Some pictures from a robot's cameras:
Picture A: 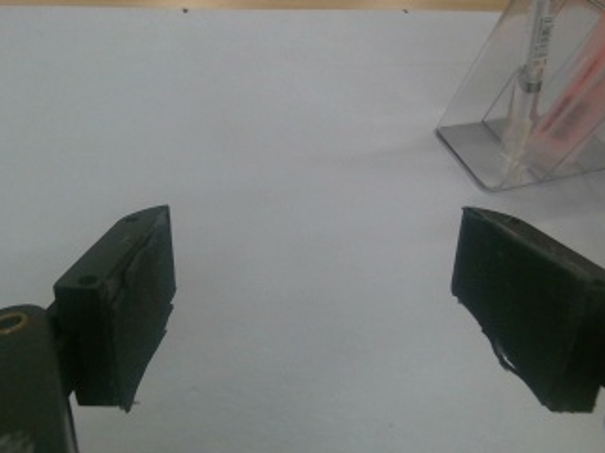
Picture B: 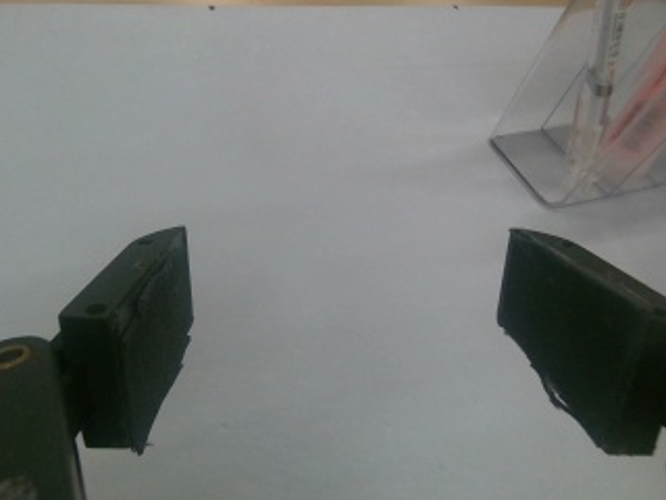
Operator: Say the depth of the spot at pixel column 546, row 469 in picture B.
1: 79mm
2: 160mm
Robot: 2
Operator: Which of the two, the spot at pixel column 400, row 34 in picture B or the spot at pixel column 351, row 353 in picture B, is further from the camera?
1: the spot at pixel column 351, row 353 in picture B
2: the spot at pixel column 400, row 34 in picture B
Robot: 2
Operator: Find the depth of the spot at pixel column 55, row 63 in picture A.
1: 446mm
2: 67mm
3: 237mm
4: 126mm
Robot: 3
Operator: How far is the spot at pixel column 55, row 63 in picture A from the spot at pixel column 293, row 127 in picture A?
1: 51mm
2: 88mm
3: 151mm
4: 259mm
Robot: 3
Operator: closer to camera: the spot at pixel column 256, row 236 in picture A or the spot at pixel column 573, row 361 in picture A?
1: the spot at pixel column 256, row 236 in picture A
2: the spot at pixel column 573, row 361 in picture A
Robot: 2
